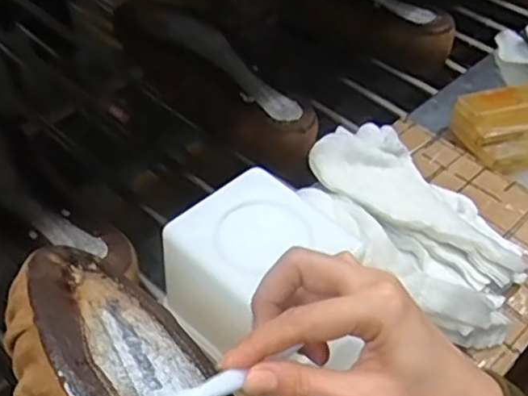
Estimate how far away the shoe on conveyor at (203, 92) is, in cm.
69.9
